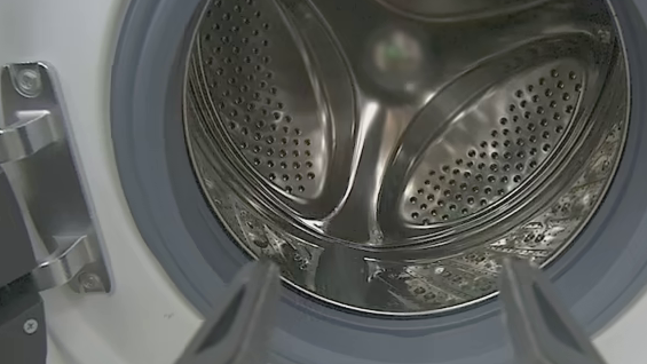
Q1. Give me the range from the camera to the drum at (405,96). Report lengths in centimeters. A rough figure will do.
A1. 70

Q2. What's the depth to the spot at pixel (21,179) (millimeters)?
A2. 350

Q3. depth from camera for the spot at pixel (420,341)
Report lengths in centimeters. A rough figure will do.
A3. 41

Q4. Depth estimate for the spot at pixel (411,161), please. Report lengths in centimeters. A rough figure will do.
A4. 73

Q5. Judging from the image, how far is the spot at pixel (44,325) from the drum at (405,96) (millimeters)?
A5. 484

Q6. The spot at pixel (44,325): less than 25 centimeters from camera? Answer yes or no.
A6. no

